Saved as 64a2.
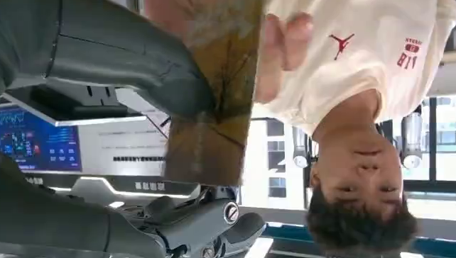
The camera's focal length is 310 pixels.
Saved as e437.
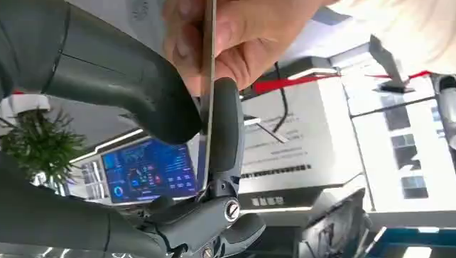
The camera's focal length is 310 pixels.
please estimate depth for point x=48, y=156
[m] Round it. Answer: It's roughly 2.3 metres from the lens.
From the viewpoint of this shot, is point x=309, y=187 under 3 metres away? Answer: No
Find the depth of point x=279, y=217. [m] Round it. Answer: It's about 5.3 metres away.
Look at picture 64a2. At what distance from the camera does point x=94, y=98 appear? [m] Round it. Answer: Estimated at 1.1 metres.
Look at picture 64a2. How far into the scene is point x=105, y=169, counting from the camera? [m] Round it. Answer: It's roughly 5.9 metres from the lens.
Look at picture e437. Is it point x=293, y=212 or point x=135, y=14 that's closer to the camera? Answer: Point x=135, y=14 is closer.
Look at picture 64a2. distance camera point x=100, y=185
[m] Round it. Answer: The camera is 5.7 metres from point x=100, y=185.
